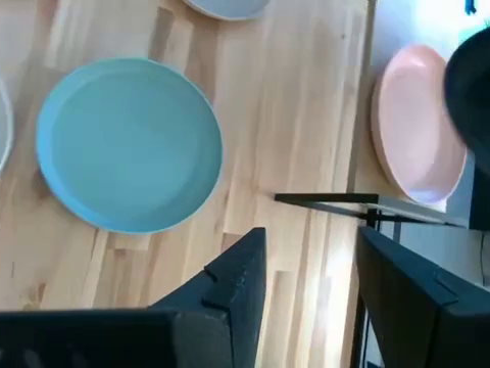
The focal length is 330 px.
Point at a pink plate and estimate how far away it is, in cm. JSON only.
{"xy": [420, 148], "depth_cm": 43.1}
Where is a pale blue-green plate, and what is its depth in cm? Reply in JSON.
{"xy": [130, 134], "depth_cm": 35.9}
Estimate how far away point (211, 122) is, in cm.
40.3
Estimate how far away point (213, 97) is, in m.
0.42
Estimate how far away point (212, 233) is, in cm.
41.6
